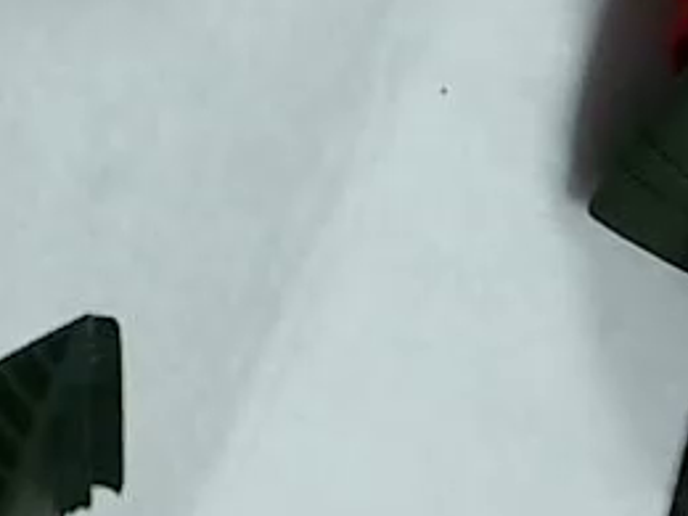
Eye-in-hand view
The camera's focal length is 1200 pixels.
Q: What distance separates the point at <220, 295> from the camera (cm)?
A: 21.6 cm
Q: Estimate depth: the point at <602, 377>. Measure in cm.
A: 24.6 cm
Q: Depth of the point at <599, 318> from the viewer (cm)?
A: 24.2 cm
